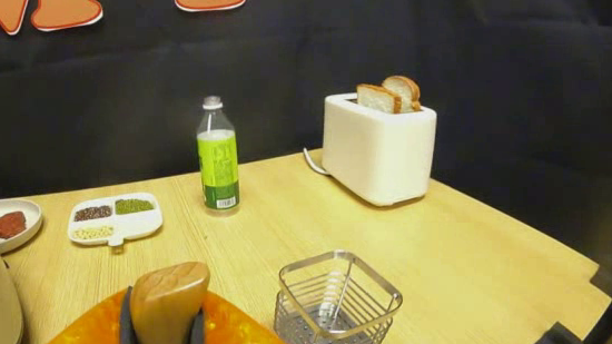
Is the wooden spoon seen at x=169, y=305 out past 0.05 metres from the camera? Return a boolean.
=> True
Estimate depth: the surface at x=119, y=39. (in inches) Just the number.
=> 23.7
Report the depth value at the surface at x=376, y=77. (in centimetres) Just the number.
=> 93.8
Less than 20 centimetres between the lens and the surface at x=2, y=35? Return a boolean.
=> False
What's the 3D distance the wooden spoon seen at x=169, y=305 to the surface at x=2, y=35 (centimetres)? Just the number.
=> 75.2
